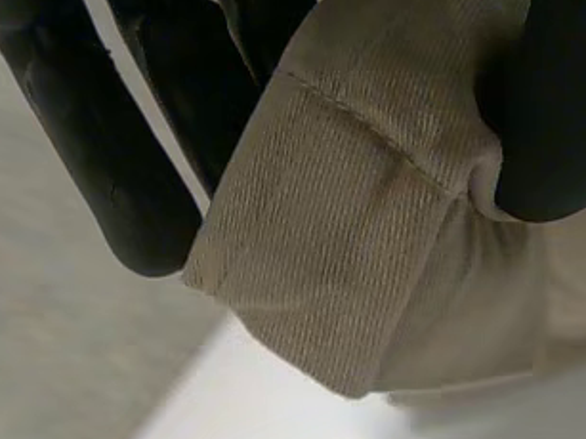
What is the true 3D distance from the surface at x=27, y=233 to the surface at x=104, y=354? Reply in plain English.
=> It's about 138 mm.
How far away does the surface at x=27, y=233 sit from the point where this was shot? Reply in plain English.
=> I'd say 724 mm.
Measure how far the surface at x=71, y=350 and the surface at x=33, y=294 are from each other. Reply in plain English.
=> ~65 mm
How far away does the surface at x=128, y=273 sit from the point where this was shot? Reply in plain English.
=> 759 mm or so.
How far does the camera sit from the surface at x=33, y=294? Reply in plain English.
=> I'd estimate 729 mm.
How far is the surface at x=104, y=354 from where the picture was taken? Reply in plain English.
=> I'd estimate 754 mm.
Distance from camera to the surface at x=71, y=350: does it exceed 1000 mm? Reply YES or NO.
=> NO
